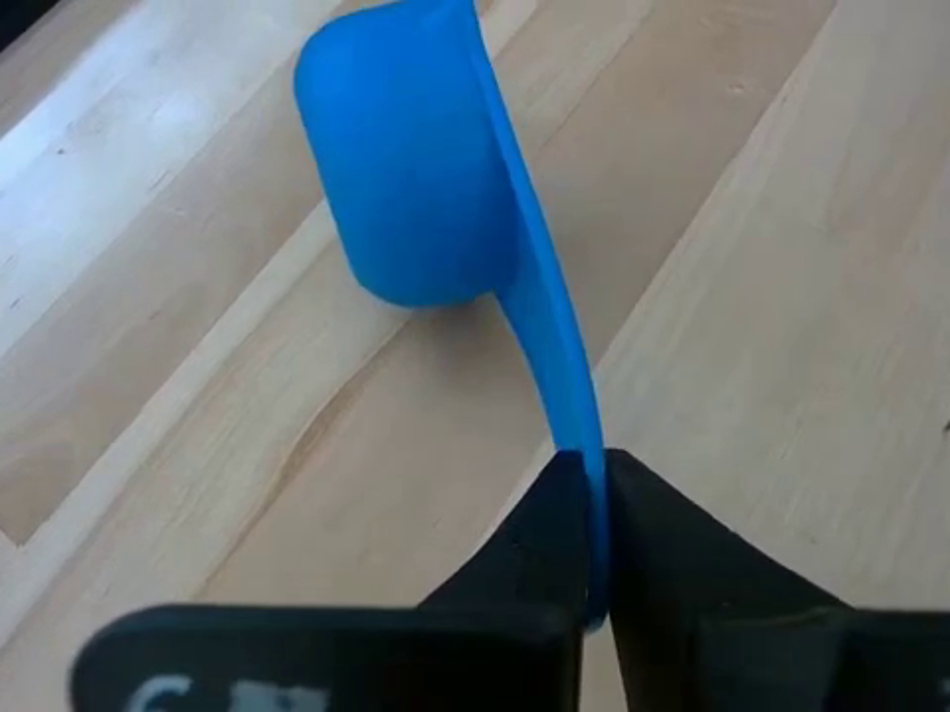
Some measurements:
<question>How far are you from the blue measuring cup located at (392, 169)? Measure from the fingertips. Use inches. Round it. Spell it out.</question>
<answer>Three inches</answer>
